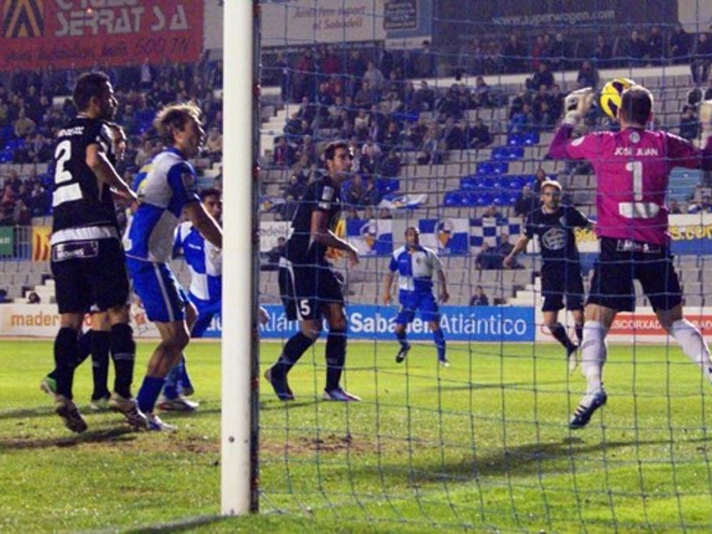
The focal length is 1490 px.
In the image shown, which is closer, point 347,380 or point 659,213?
point 659,213

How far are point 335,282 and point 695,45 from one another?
31.4 feet

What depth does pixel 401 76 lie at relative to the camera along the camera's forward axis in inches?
926

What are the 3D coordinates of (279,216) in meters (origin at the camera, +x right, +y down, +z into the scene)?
(-0.55, -0.37, 10.76)

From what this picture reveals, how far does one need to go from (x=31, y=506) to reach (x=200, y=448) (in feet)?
7.05

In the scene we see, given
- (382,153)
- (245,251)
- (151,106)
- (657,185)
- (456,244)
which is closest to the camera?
(245,251)

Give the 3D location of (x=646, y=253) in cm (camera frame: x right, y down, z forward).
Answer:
(195, -9, 996)

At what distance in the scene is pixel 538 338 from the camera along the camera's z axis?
29324 millimetres

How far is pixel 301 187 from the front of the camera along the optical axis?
12.4m

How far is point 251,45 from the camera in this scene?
6.34 m

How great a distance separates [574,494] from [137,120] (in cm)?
3159

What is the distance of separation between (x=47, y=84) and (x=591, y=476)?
128 ft

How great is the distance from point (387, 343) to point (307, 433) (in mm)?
19009

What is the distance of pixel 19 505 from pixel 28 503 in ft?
0.20

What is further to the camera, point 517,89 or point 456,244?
point 456,244

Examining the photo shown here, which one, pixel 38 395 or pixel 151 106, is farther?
pixel 151 106

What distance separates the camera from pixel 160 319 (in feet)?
32.4

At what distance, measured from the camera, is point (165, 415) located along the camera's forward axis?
10869 millimetres

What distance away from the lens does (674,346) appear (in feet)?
88.5

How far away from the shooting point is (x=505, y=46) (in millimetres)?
33621

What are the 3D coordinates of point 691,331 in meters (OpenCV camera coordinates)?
(2.30, 0.45, 10.20)

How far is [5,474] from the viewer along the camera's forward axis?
7.58 meters

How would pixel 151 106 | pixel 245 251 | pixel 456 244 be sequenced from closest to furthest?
pixel 245 251 → pixel 456 244 → pixel 151 106
